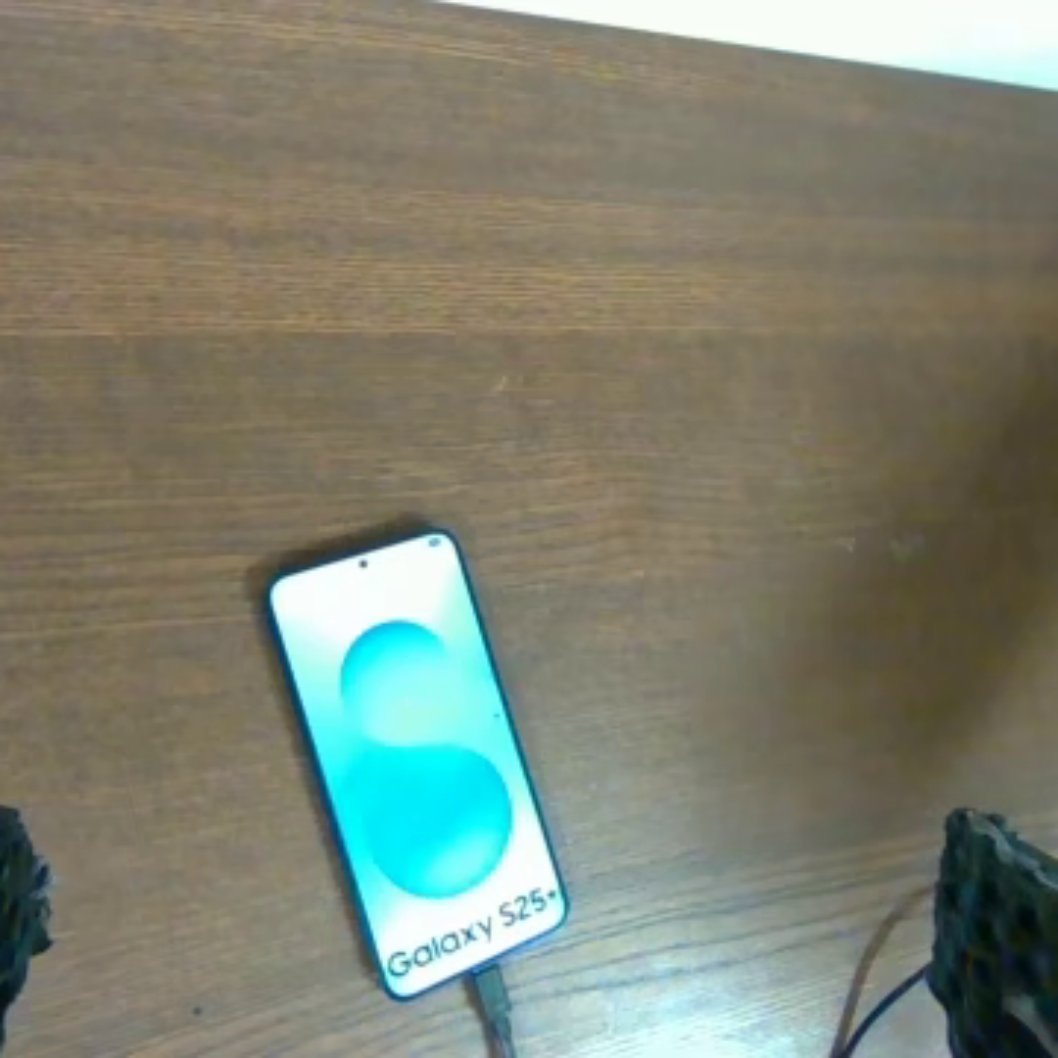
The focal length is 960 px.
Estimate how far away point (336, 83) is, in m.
0.386
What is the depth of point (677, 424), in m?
0.423
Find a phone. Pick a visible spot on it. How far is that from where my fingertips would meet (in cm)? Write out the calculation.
Where the fingertips would meet: pixel (495, 869), depth ≈ 9.5 cm
Phone: pixel (401, 703), depth ≈ 35.0 cm
Ahead = object depth - fingertip depth = 35.0 - 9.5 = 25.5 cm
Right of the fingertips ≈ -3.7 cm
Down from the fingertips ≈ 2.9 cm
Distance = sqrt(ahead^2 + right^2 + down^2) = sqrt(25.5^2 + (-3.7)^2 + 2.9^2) = 25.9 cm
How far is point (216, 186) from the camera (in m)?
0.361
